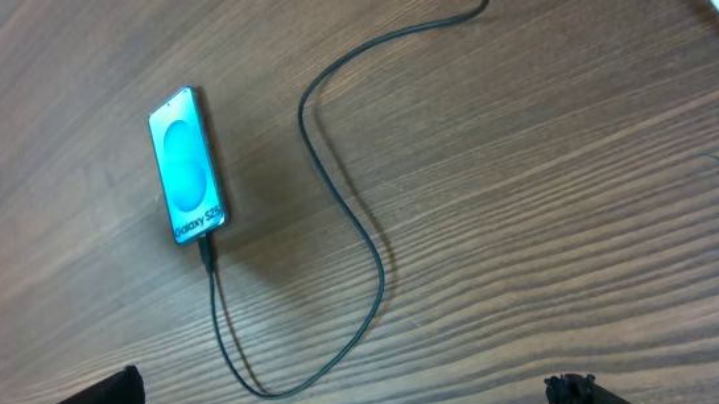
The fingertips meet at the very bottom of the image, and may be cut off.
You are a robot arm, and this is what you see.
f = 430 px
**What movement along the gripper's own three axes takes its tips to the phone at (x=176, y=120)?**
17.4cm to the left, 0.0cm up, 35.7cm forward

